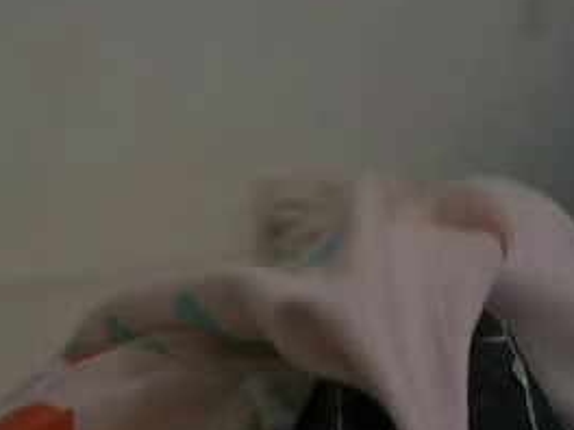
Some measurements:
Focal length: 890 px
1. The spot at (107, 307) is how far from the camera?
Approximately 0.145 meters.
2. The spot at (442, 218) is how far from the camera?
Approximately 0.121 meters.
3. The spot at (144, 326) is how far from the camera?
Approximately 0.135 meters.
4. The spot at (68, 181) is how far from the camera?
Approximately 0.938 meters.
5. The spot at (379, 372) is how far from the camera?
Approximately 0.080 meters.
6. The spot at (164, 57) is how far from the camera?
Approximately 0.929 meters.
